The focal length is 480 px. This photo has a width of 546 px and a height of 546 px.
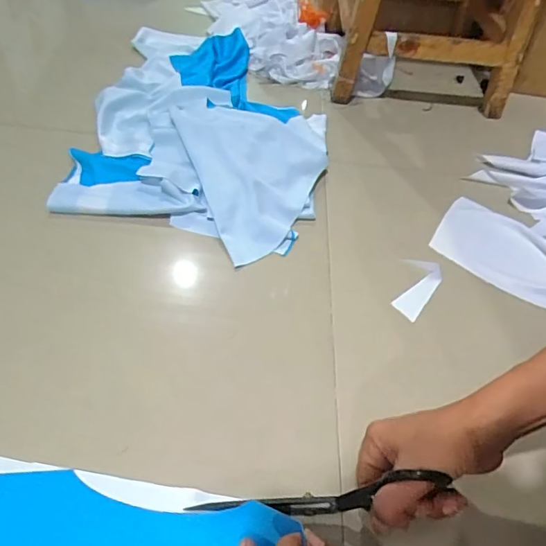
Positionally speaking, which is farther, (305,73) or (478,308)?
(305,73)

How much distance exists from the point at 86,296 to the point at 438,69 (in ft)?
2.742

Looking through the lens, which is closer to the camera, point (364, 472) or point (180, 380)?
point (364, 472)

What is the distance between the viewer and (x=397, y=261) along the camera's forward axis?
0.644 m

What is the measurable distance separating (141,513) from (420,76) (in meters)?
0.955

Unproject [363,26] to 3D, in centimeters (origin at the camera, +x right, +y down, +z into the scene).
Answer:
(14.9, -40.6, 78.4)

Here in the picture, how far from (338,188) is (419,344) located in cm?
28.4

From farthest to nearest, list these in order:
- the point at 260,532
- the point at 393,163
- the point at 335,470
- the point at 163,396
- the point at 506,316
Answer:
the point at 393,163, the point at 506,316, the point at 163,396, the point at 335,470, the point at 260,532

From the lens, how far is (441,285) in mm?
616

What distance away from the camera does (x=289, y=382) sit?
1.696 ft

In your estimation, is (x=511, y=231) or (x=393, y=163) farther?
(x=393, y=163)

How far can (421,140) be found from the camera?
2.734 ft

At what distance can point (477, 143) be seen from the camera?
0.841 m

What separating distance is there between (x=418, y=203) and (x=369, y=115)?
224 millimetres

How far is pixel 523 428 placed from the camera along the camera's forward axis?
0.380 metres

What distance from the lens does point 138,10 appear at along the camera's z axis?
4.154 feet

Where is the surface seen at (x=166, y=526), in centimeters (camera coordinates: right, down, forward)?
(-8.9, 21.3, 40.0)

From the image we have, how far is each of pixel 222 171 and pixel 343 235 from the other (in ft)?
0.624

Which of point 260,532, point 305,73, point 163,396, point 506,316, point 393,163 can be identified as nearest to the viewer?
point 260,532

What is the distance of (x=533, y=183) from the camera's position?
0.749 metres

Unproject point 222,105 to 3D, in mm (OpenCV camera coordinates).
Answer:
(-80, -268, 762)

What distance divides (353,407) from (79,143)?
558 mm

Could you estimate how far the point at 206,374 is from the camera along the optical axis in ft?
1.710
